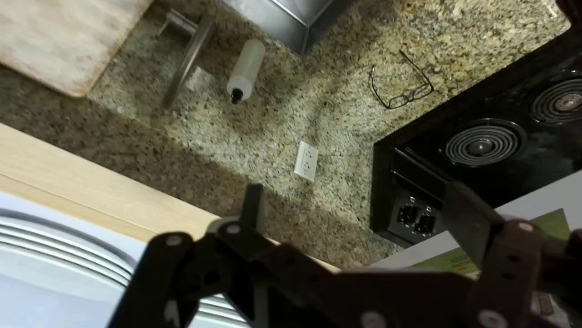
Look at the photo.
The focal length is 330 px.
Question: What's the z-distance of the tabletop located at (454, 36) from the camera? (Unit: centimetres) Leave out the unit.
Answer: 78.9

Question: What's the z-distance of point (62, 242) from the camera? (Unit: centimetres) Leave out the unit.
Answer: 37.5

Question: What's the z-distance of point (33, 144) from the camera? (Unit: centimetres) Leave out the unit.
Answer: 37.1

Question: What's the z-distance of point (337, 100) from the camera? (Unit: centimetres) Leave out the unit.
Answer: 101.8

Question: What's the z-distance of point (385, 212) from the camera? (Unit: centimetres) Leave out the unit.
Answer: 97.2

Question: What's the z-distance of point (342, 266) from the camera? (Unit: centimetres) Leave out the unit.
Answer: 88.8

